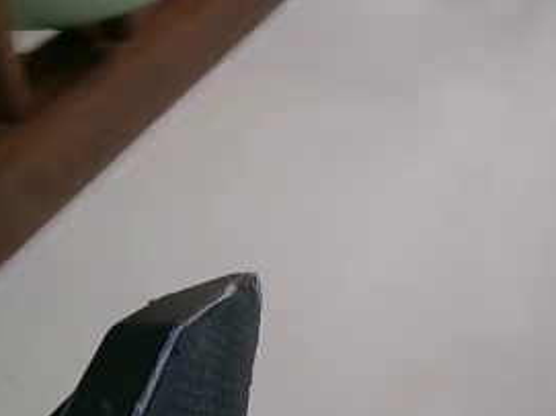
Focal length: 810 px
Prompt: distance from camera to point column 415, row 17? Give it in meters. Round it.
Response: approx. 0.27 m

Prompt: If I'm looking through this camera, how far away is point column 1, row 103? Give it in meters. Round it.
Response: approx. 0.18 m

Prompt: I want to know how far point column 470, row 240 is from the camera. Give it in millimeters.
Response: approx. 193 mm

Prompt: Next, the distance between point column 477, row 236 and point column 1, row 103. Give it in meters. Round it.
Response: approx. 0.11 m

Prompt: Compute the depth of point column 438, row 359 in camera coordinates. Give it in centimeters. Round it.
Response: approx. 17 cm

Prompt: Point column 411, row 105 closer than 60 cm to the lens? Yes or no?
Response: yes

